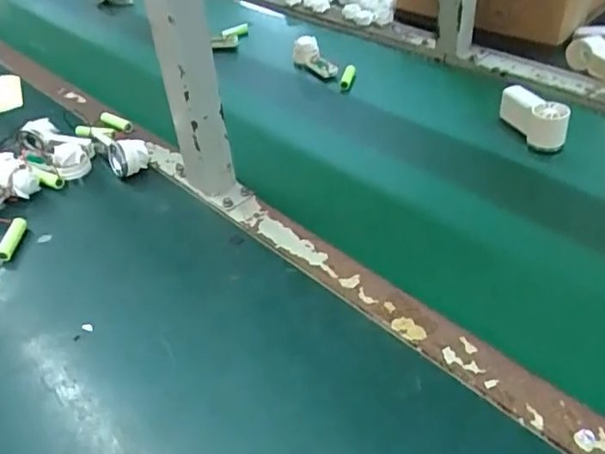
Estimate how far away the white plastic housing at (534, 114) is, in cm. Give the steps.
Edge pixels: (500, 104), (567, 133)
Physical span ≈ 8.2 cm
Span in the image = √((567 − 500)² + (133 − 104)²) = 73 px
Focal length ≈ 580 px
Distance = focal length × physical span / span in the image = 580 × 8.2 / 73 = 65.2 cm
